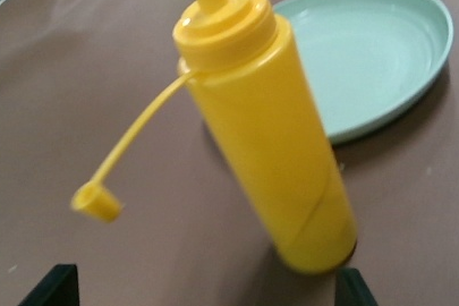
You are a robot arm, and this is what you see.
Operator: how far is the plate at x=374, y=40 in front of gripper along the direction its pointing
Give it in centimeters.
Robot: 20.9 cm.
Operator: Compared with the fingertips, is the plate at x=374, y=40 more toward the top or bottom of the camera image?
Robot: Top.
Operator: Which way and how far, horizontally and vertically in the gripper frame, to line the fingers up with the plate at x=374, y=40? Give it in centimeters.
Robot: 12.4 cm to the right; 9.9 cm up.
